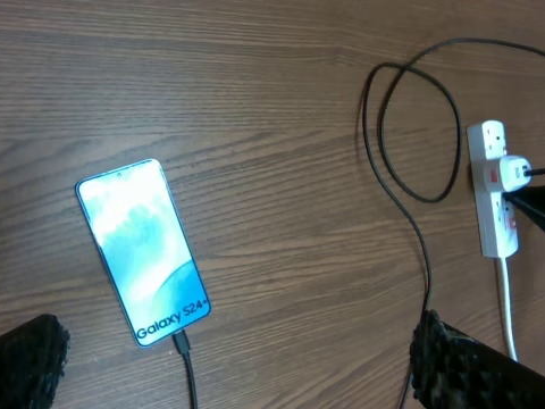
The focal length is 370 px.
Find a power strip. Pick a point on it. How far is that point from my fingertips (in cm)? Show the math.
Where the fingertips would meet: pixel (240, 335), depth ~ 9.5 cm
Power strip: pixel (486, 134), depth ~ 54.0 cm
Forward = object depth - fingertip depth = 54.0 - 9.5 = 44.5 cm
Right of the fingertips ~ 35.9 cm
Down from the fingertips ~ -13.8 cm
Straight-line distance = sqrt(forward**2 + right**2 + down**2) = sqrt(44.5**2 + 35.9**2 + (-13.8)**2) = 58.8 cm
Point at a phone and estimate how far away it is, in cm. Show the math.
Position in the image: (125, 197)
Edge pixels: (115, 169), (175, 331)
Size in pixels = sqrt((175 - 115)**2 + (331 - 169)**2) = 173 px
Physical size ~ 15.6 cm
Depth = focal length * physical size / size in pixels = 370 * 15.6 / 173 = 33.4 cm
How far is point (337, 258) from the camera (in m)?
0.440
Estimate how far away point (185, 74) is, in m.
0.362
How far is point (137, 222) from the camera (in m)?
0.329
